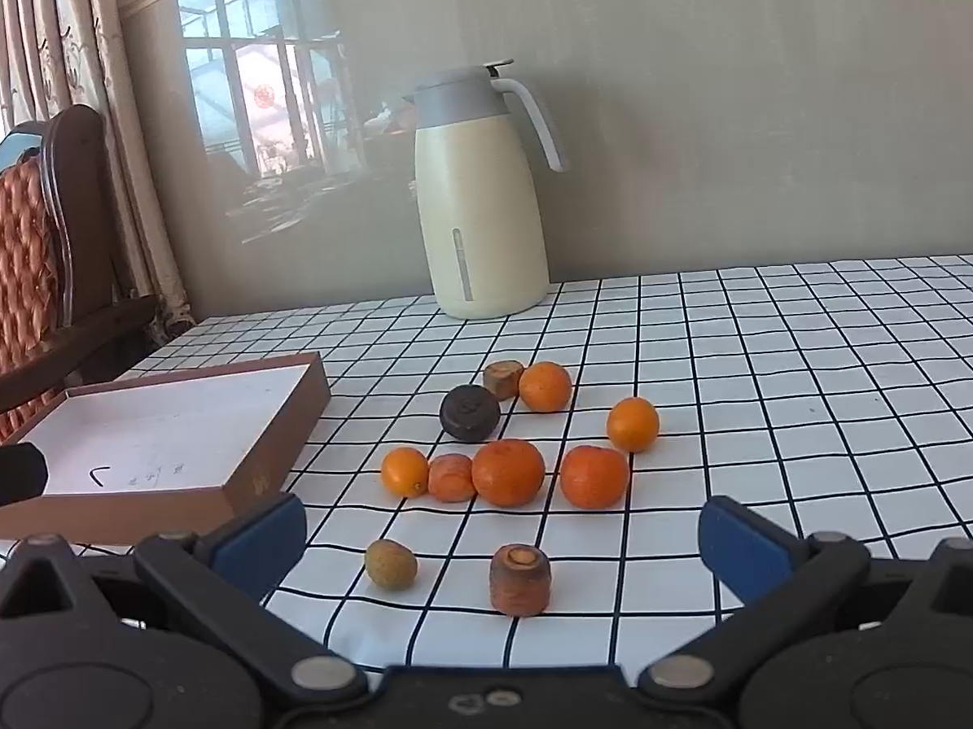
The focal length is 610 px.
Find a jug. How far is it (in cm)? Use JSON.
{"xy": [476, 198], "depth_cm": 61.9}
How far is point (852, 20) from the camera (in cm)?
55.8
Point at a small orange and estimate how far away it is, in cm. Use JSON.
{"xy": [508, 470], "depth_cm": 34.3}
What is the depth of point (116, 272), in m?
0.85
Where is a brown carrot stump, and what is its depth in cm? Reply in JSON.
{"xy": [521, 569], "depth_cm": 26.6}
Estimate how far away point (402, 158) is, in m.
0.76
